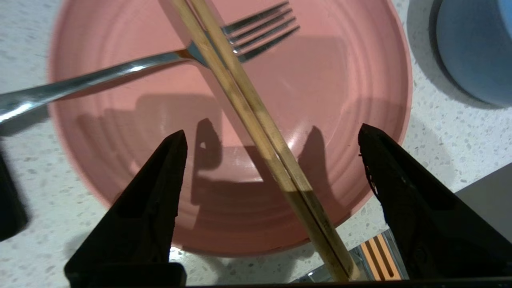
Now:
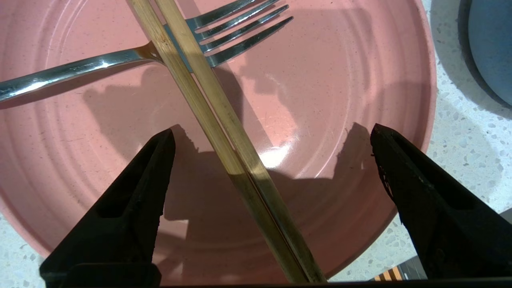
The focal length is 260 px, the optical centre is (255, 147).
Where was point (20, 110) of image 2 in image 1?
[85, 100]
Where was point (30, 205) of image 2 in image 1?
[97, 172]
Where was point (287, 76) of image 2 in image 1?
[294, 73]
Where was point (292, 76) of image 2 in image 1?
[299, 73]
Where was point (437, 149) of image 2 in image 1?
[418, 131]
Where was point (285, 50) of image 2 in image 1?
[293, 53]
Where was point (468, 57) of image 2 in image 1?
[438, 58]
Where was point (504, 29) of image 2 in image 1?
[459, 35]
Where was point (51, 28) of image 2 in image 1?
[107, 36]
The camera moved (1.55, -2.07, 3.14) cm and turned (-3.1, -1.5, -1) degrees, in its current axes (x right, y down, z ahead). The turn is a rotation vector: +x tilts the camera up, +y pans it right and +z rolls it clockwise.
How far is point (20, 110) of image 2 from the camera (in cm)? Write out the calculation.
In image 1: (85, 100)
Lens distortion: small
With the camera's turn undone = (85, 100) rotated by (3.1, 1.5, 1) degrees = (94, 83)
Disparity in x = 94 - 20 = 74 px
Pixels from centre = 94 - 255 = -161 px
Depth = (focal length * move right - pixels from centre * move ahead) / disparity = (260 * 1.55 - (-161) * 3.14) / 74 = (403 - (-505.54)) / 74 = 908.54 / 74 = 12.3 cm
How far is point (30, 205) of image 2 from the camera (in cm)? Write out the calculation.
In image 1: (97, 172)
Lens distortion: small
With the camera's turn undone = (97, 172) rotated by (3.1, 1.5, 1) degrees = (106, 155)
Disparity in x = 106 - 30 = 76 px
Pixels from centre = 106 - 255 = -149 px
Depth = (focal length * move right - pixels from centre * move ahead) / disparity = (260 * 1.55 - (-149) * 3.14) / 76 = (403 - (-467.86)) / 76 = 870.86 / 76 = 11.5 cm
